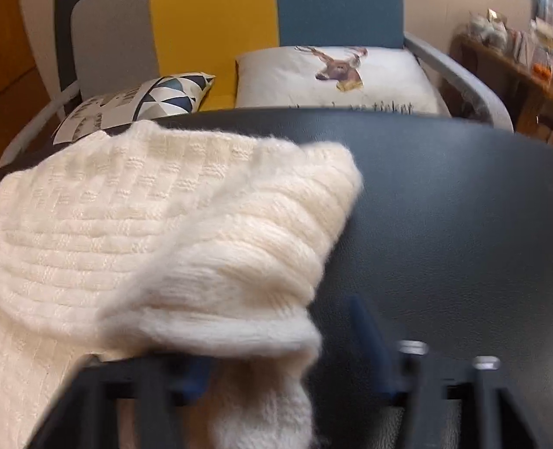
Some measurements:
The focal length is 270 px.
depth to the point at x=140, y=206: 180 mm
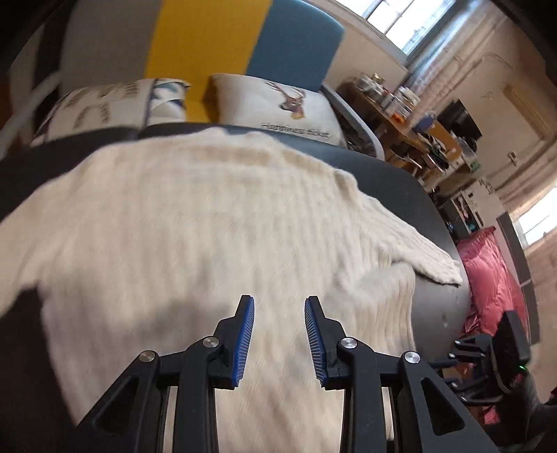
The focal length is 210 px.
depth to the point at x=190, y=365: 69 mm
